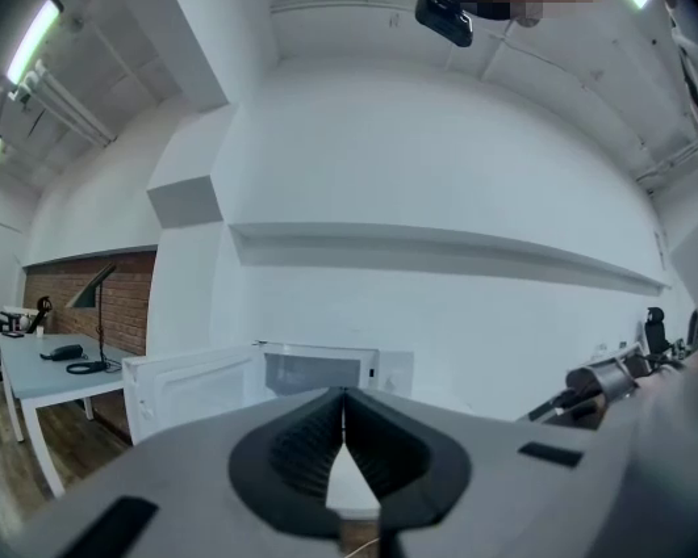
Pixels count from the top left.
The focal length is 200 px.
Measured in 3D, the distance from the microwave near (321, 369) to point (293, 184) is 29.6 inches.
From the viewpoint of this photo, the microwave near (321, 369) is 21.7 inches away.
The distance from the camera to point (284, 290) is 34.7 inches.
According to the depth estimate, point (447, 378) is 31.2 inches from the camera.
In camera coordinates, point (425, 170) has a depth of 32.5 inches.
